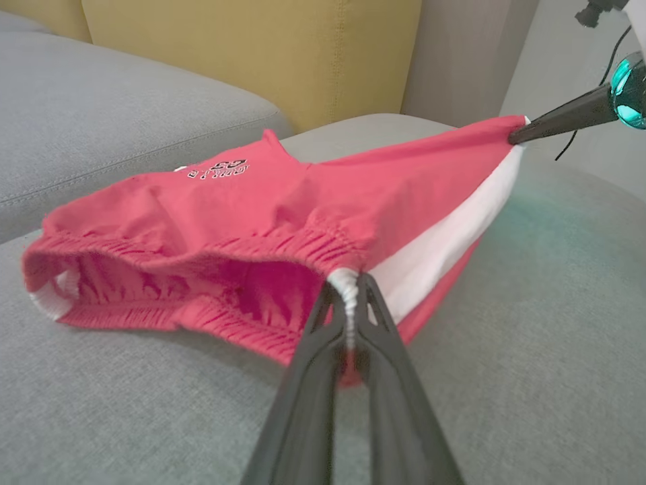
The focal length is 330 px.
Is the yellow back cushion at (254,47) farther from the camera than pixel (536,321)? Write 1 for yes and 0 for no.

1

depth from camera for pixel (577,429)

about 15.8 cm

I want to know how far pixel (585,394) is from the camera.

about 17.4 cm

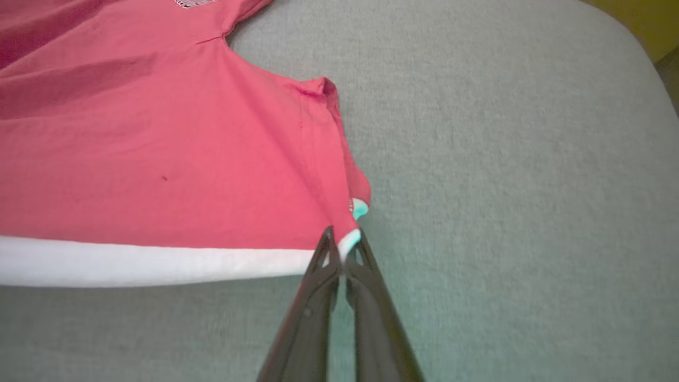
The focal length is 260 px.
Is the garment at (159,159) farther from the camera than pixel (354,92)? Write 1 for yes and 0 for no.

0

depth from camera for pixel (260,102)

about 18.5 cm

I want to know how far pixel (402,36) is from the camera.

about 23.3 cm

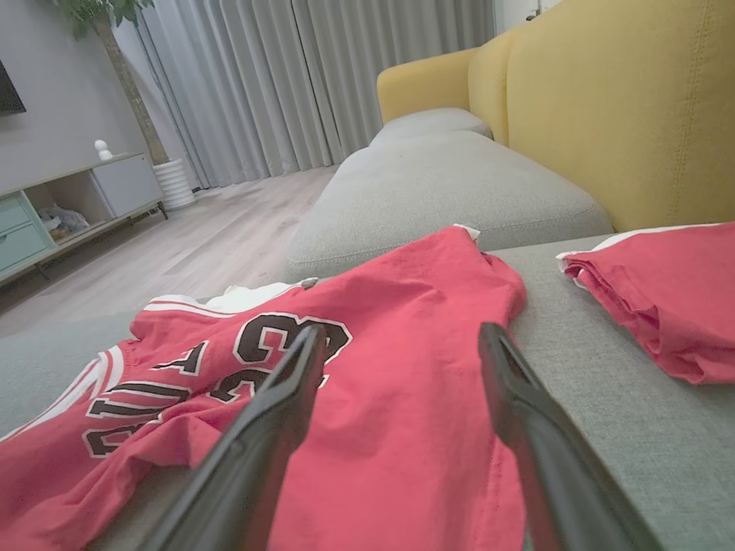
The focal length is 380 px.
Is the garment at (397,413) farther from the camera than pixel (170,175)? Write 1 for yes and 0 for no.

0

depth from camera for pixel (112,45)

about 292.3 cm

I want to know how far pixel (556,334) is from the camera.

about 24.6 cm

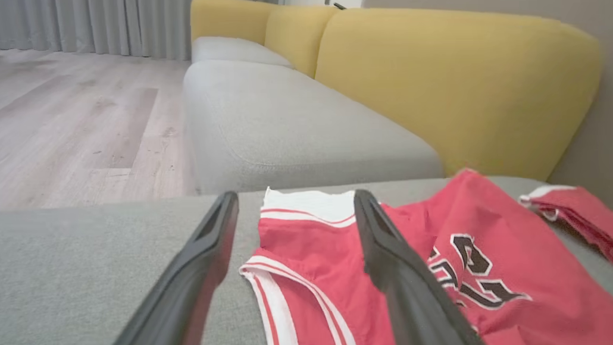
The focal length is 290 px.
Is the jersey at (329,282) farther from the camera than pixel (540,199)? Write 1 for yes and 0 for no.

0

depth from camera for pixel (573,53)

about 63.7 cm

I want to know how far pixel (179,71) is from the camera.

about 266.1 cm

